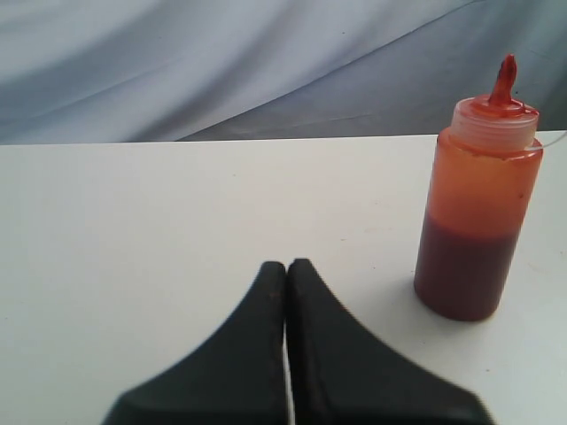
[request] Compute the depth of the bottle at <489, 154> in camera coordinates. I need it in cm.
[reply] 29.2 cm.
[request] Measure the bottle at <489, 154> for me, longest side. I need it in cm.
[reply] 20.4 cm.
